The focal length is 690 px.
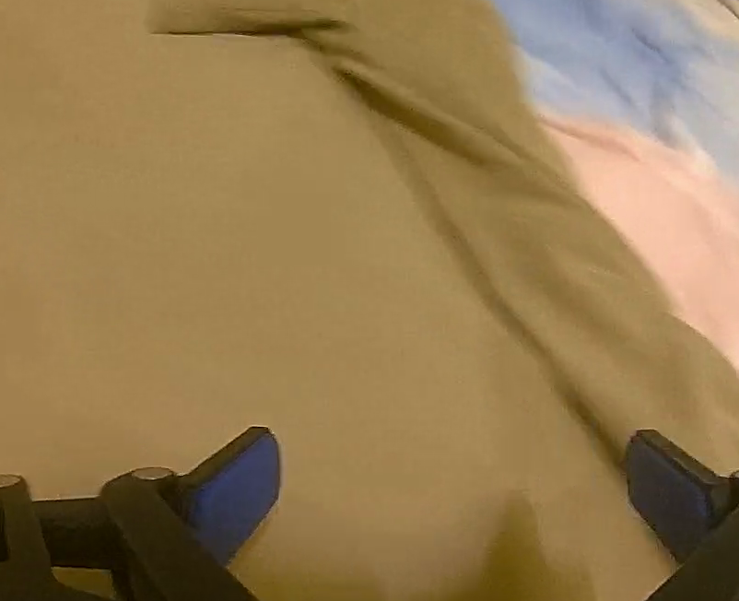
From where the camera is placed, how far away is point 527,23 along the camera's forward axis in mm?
395

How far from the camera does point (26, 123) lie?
0.254 m

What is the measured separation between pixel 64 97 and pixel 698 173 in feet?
1.066

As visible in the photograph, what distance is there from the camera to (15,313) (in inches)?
8.18

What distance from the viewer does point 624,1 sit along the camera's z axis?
0.462m

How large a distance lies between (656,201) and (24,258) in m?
0.283

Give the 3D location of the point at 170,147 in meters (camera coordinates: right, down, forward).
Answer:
(-0.081, -0.060, 0.261)

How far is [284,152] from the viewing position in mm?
272

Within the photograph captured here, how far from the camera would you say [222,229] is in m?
0.243

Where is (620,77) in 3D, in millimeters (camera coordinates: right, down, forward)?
(151, -137, 381)

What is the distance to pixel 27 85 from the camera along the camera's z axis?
268 millimetres

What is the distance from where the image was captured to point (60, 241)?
0.740ft

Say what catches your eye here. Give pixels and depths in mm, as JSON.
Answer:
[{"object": "tan short-sleeved T-shirt", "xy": [98, 204], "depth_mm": 237}]
